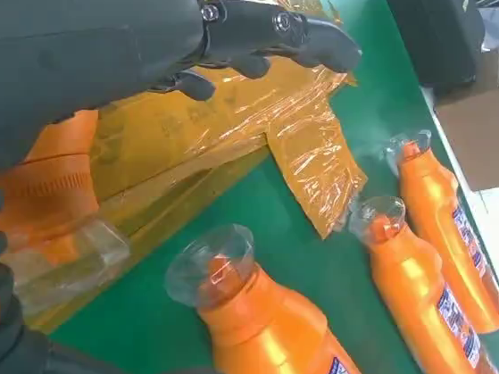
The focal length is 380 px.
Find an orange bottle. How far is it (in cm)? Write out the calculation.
Location: (428, 180)
Edge pixels: (408, 136), (486, 332)
Size in the image = √((486 − 408)² + (332 − 136)²) = 211 px
Physical size ≈ 27.2 cm
Distance from the camera = focal length × physical size ÷ size in the image = 380 × 27.2 ÷ 211 = 49.0 cm
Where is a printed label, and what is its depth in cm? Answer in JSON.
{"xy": [451, 317], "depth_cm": 40.6}
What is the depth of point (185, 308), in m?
0.261
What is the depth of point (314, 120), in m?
0.421
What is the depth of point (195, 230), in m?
0.282
